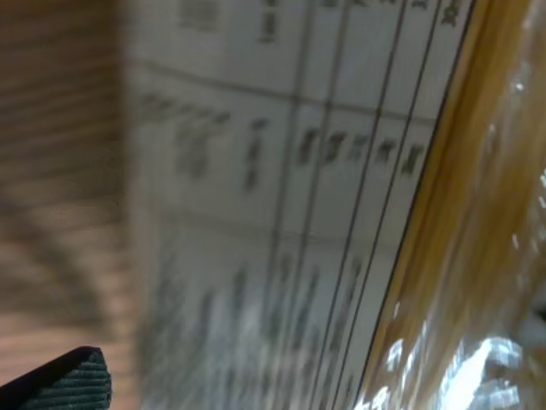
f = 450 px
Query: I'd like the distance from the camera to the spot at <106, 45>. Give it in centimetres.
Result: The depth is 8.0 cm.
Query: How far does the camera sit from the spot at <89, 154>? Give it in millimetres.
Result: Approximately 90 mm.
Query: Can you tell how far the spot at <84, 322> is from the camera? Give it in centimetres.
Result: The depth is 11.0 cm.
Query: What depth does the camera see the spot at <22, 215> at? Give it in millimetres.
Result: Depth: 100 mm.
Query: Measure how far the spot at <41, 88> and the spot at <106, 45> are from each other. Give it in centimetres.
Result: Roughly 1.6 cm.
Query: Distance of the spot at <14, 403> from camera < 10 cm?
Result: Yes
